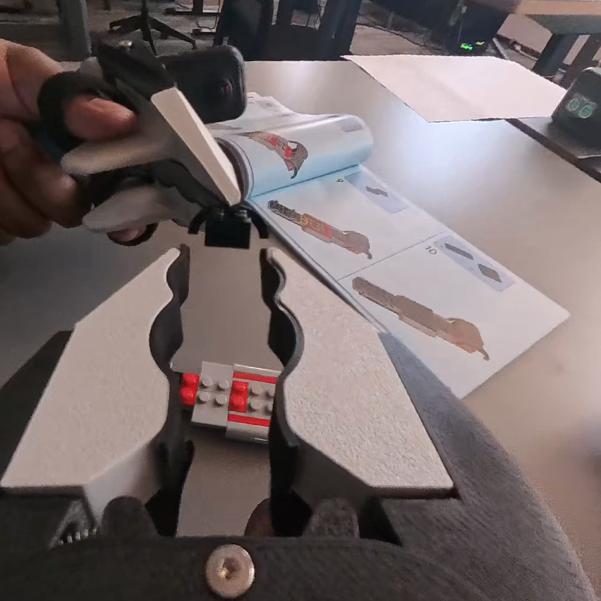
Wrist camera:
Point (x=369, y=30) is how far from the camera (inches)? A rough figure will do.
155 in
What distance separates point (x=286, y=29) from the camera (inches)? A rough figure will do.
55 in
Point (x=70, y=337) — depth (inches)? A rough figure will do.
3 in
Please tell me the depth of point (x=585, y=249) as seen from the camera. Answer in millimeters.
365 mm
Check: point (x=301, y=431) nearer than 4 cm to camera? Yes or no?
No
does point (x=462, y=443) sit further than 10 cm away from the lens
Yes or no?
No
